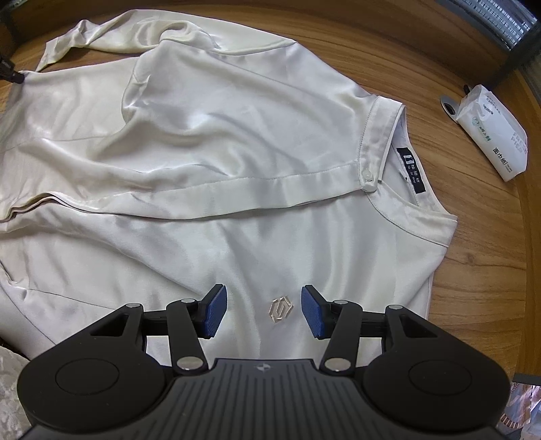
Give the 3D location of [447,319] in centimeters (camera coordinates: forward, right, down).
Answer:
(22.5, 21.7, 10.8)

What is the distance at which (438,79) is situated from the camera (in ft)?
1.066

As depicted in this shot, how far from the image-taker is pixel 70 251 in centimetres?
19.4

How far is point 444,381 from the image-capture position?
4.1 centimetres

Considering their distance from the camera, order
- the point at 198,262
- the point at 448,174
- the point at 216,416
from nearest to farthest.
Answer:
the point at 216,416 → the point at 198,262 → the point at 448,174

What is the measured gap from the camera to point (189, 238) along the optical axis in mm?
212

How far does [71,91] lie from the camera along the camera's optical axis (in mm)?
235

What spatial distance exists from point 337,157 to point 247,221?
0.116m

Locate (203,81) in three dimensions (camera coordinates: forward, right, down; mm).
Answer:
(250, -71, -171)

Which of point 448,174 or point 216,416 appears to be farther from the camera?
point 448,174

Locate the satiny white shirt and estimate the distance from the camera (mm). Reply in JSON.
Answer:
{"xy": [203, 135], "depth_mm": 236}

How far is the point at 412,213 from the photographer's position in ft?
0.779

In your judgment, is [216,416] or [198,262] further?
[198,262]

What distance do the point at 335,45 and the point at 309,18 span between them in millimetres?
85

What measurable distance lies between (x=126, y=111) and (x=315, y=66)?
240 mm

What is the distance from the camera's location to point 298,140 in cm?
24.5

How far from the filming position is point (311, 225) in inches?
8.96

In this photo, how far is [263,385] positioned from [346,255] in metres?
0.193
